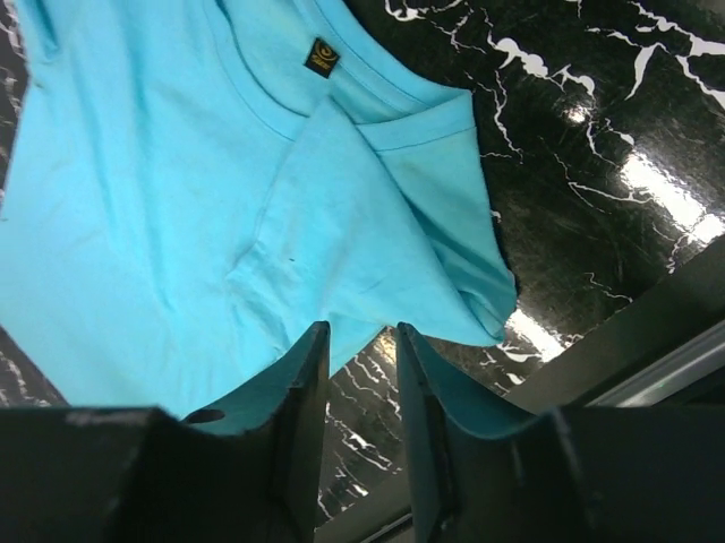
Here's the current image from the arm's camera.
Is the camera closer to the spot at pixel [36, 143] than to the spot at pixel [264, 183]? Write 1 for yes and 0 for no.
0
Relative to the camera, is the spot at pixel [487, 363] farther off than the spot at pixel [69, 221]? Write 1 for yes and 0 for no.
0
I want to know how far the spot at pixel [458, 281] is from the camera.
approx. 25cm
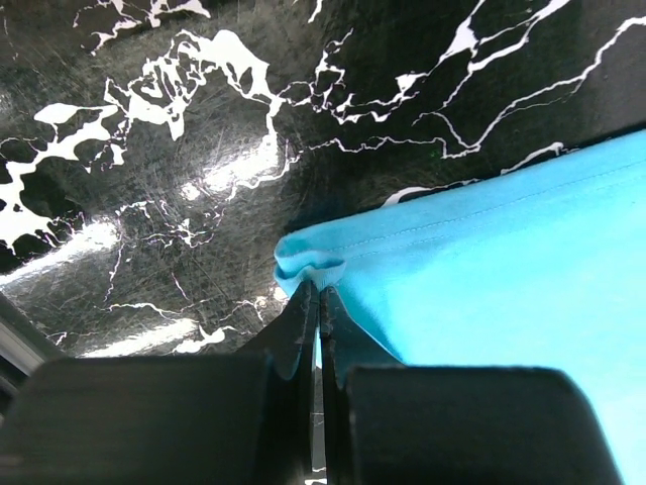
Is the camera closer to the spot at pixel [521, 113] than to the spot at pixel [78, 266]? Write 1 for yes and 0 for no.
1
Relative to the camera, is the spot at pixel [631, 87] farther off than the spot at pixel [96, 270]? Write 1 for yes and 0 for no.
0
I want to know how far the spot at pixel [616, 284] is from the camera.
approx. 16cm
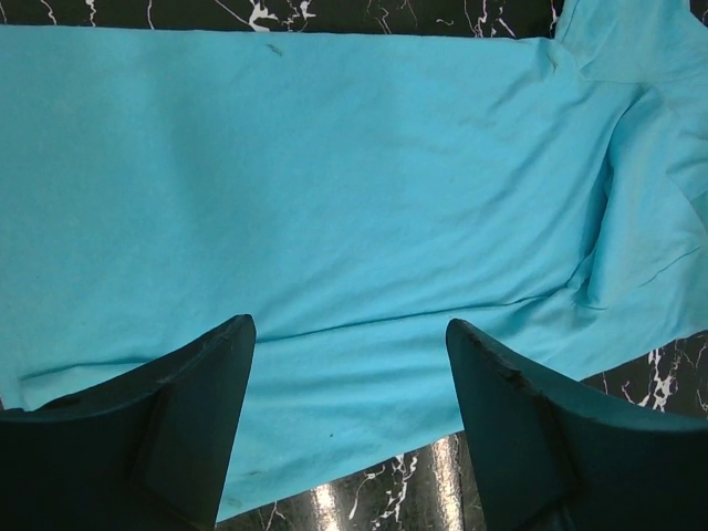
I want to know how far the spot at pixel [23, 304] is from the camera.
approx. 23cm
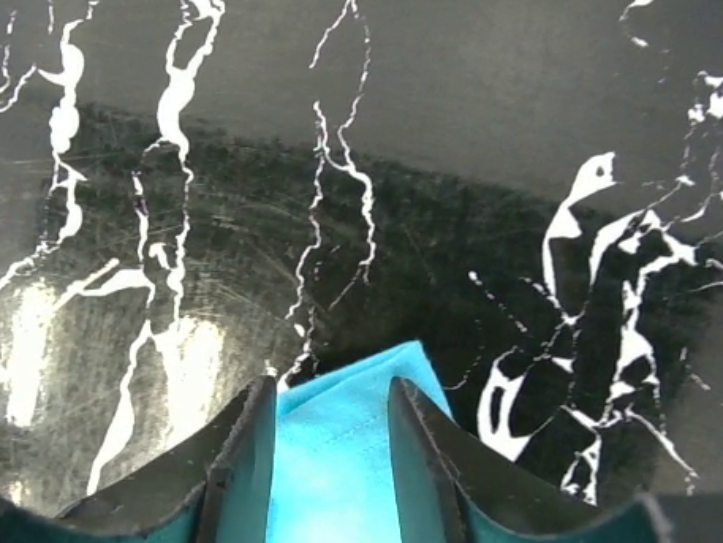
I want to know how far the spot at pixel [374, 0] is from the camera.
approx. 15cm
